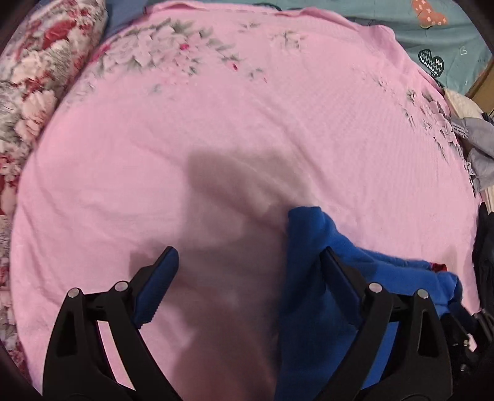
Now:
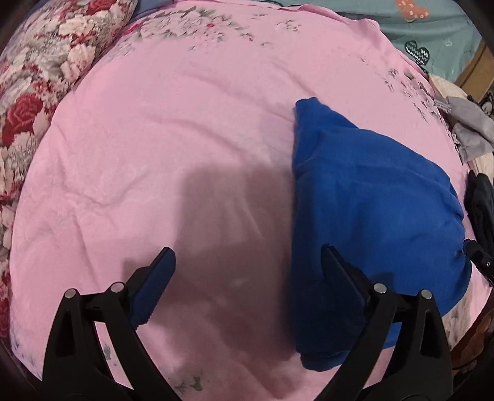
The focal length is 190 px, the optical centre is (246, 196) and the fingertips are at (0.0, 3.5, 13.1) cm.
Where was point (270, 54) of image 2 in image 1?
[261, 91]
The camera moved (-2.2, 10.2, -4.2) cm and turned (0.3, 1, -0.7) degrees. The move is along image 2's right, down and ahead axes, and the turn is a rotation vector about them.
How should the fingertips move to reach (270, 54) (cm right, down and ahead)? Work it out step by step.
Same point in image 1: (261, 91)
Lens distortion: too large to triangulate
Estimated depth ≈ 22.7 cm
Right of the camera ≈ 3.6 cm
Down from the camera ≈ -21.4 cm
Offset = (right, down, depth) − fingertips = (3.6, -21.4, 22.7) − (0.0, 3.5, 13.1) = (3.6, -24.9, 9.6) cm
Would the fingertips close on that exact spot? no
